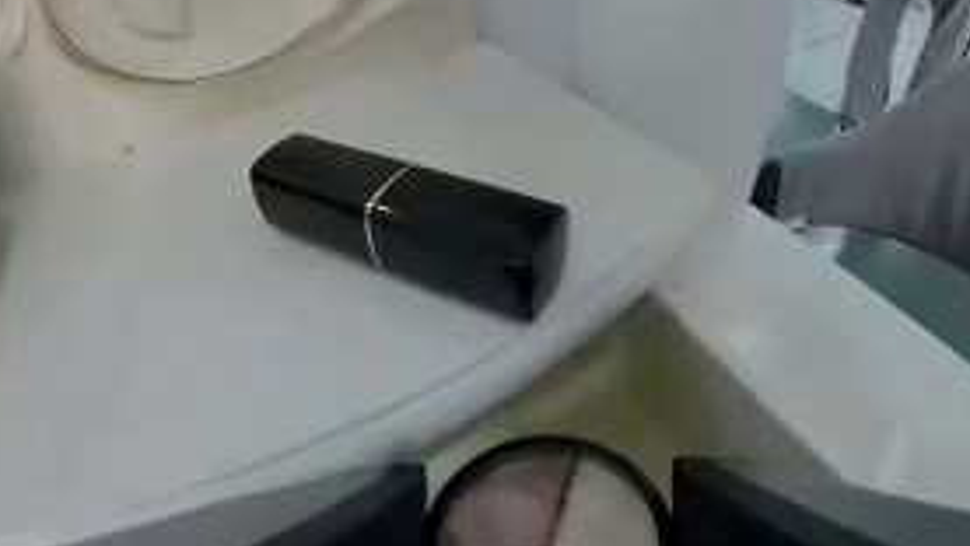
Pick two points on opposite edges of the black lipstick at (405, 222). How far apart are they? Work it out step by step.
Actual size ≈ 2.4 cm
Opposite edges: (389, 272), (424, 166)
Size in the image = √((424 - 389)² + (272 - 166)²) = 112 px
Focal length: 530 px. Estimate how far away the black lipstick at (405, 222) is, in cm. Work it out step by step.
Depth = focal length × actual size / size in the image = 530 × 2.4 / 112 = 11.4 cm
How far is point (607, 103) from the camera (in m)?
0.190
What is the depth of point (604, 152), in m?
0.158
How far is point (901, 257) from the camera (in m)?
0.628
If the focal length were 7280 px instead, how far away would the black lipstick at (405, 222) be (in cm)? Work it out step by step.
Depth = focal length × actual size / size in the image = 7280 × 2.4 / 112 = 156.0 cm
